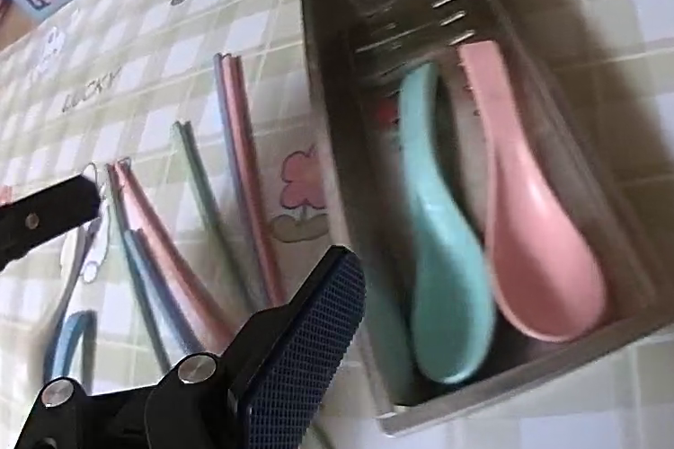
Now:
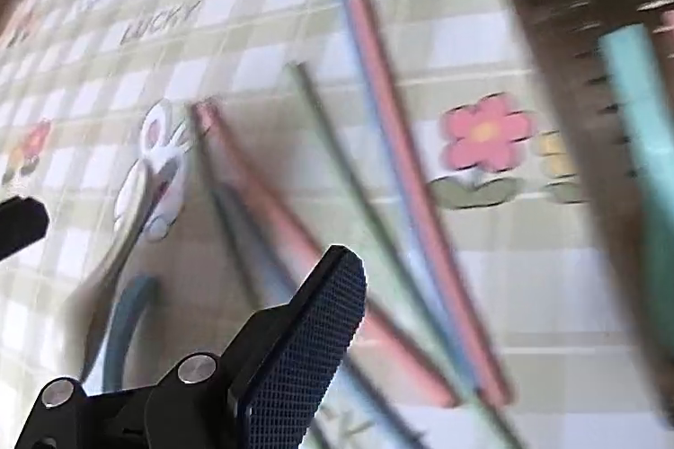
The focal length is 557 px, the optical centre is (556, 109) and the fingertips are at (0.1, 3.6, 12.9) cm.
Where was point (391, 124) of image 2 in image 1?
[244, 172]
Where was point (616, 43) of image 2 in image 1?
[406, 85]
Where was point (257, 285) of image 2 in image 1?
[155, 315]
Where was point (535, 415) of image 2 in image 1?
[339, 419]
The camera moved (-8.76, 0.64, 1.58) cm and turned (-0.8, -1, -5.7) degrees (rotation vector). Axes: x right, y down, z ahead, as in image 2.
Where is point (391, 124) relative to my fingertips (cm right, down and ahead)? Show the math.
Same point in image 1: (244, 172)
Lens distortion: too large to triangulate
Depth ~ 24.8 cm
Right of the camera ~ -7.6 cm
Down from the camera ~ 0.7 cm
From the fingertips = (right, down, depth) - fingertips = (-7.6, 0.7, 24.8) - (0.1, 3.6, 12.9) = (-7.7, -2.9, 11.9) cm
Is that point where the fingertips would close? no
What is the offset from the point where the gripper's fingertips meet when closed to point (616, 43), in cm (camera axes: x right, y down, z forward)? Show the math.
Same point in image 1: (406, 85)
Lens distortion: small
Corrected for the turn = (406, 85) rotated by (0.8, 1, 5.7) degrees = (420, 63)
Disparity in x = 420 - 616 = -196 px
Pixels from centre = 420 - 556 = -136 px
Depth = (focal length * move right - pixels from centre * move ahead) / disparity = (557 * (-8.76) - (-136) * 1.58) / (-196) = (-4879.32 - (-214.88)) / (-196) = -4664.44 / (-196) = 23.8 cm
Right of the camera = (x - centre x) * depth / focal length = (616 - 556) * 23.8 / 557 = 2.6 cm
Down from the camera = (y - centre y) * depth / focal length = (43 - 109) * 23.8 / 557 = -2.8 cm
From the fingertips = (right, down, depth) - fingertips = (2.6, -2.8, 23.8) - (0.1, 3.6, 12.9) = (2.5, -6.4, 10.9) cm
Is that point where the fingertips would close? no
